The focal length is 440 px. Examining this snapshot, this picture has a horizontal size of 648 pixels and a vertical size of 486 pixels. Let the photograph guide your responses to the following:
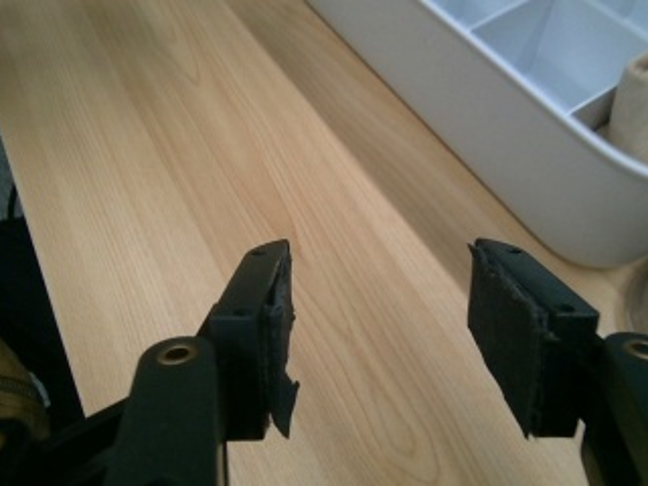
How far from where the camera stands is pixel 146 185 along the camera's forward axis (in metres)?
0.256

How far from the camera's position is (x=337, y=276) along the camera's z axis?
0.216 meters

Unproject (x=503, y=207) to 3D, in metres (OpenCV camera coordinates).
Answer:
(0.091, -0.018, 0.219)

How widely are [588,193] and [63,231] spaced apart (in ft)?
0.846

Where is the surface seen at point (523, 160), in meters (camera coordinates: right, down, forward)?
(0.081, -0.033, 0.175)

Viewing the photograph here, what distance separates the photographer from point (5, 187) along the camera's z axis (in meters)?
1.163

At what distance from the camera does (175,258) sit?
23.2cm

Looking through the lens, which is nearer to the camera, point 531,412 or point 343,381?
point 531,412

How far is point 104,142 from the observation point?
27.6 cm

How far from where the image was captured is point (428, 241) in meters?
0.217

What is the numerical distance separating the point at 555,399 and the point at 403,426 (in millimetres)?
125

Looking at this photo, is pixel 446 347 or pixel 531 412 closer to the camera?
pixel 531 412

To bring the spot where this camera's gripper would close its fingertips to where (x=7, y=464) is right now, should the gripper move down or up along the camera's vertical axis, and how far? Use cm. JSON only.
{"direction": "down", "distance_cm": 2.0}

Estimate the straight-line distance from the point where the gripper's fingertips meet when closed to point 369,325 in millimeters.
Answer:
96

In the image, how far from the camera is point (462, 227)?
218 millimetres

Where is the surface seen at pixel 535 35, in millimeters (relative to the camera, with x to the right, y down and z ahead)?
(111, -109, 224)

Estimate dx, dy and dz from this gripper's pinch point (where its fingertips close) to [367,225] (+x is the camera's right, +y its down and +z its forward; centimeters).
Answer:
(0.9, -1.5, 11.3)

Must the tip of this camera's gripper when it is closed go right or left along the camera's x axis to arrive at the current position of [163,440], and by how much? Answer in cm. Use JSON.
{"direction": "left", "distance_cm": 3.3}

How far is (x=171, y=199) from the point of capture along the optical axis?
249mm

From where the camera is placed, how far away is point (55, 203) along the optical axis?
259mm

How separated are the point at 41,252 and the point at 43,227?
0.052 feet

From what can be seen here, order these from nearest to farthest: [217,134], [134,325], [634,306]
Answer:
[634,306]
[134,325]
[217,134]

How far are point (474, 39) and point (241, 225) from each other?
141 millimetres

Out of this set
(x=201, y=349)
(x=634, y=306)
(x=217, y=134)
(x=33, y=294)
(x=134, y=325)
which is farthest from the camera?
(x=33, y=294)

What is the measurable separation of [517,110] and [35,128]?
288 millimetres

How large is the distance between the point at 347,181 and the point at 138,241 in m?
0.116
